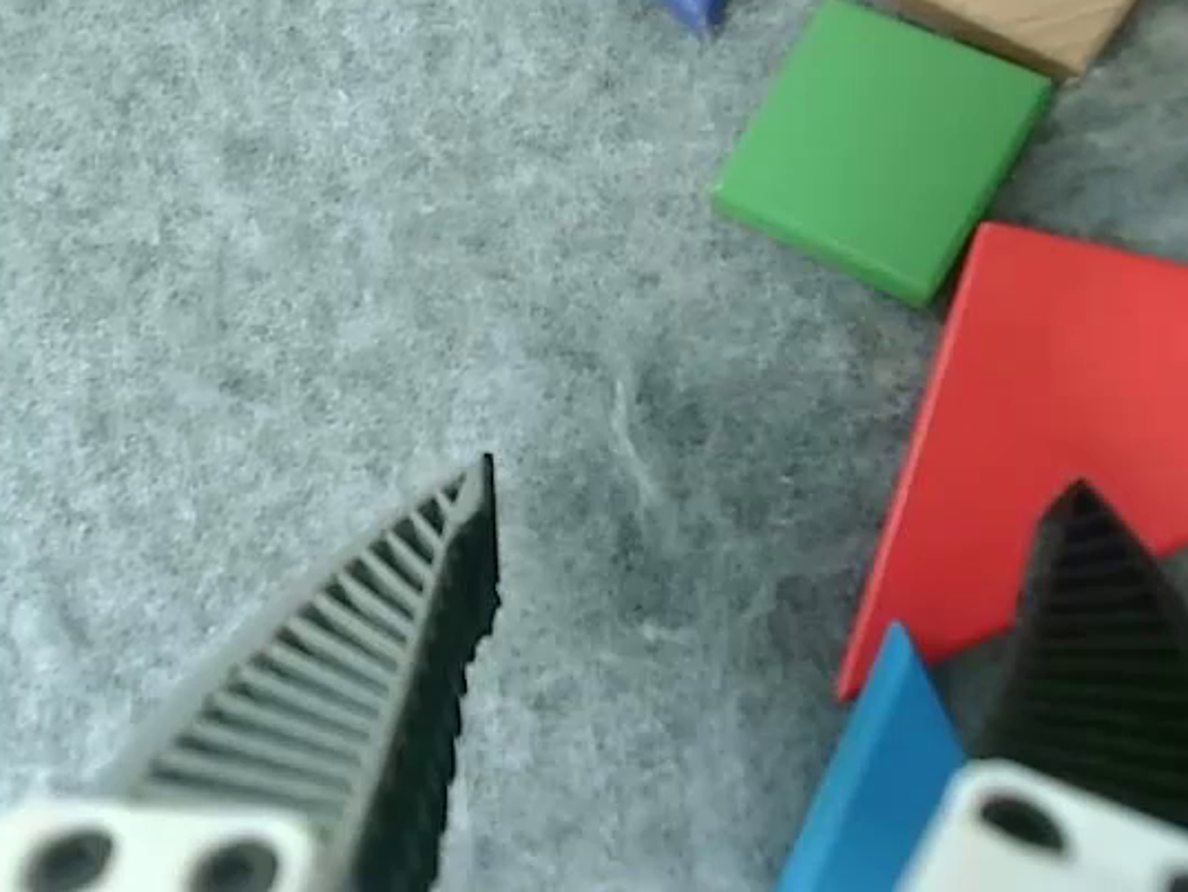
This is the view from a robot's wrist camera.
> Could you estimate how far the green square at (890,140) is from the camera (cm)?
14.1
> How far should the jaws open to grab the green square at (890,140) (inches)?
1.3
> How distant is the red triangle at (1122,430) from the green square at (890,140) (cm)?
4.9
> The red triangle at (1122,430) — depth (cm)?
12.7
